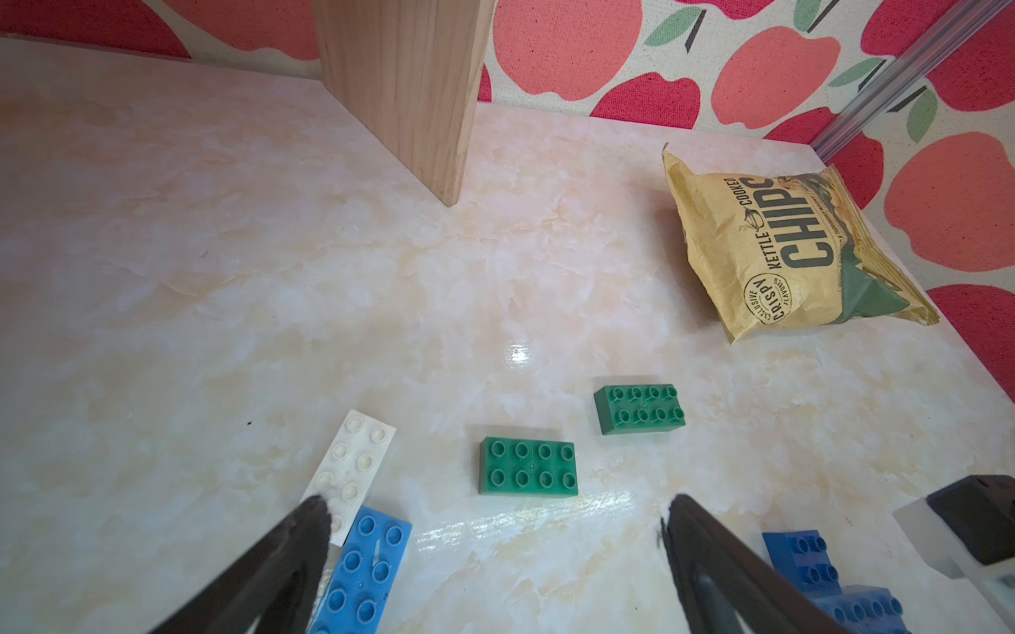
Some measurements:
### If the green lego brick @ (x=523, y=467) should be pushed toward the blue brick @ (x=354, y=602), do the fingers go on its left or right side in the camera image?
Right

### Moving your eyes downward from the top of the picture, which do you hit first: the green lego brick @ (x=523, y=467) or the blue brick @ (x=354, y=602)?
The green lego brick

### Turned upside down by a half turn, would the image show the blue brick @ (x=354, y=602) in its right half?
Yes

